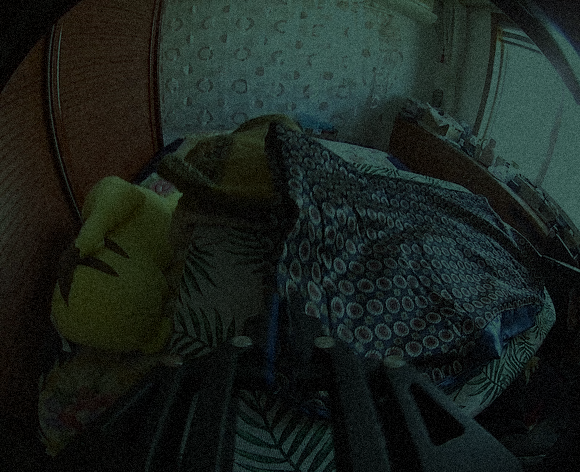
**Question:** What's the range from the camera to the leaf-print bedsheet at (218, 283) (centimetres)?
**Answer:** 18.5

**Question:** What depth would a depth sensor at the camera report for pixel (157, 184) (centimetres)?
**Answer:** 64.4

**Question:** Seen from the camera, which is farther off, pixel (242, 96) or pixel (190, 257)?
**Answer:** pixel (242, 96)

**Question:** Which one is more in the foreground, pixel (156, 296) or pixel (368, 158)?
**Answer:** pixel (156, 296)

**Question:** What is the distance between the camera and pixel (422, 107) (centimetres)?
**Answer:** 145.2

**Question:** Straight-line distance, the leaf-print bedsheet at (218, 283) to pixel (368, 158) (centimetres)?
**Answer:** 134.3

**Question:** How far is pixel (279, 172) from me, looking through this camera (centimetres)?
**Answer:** 20.3

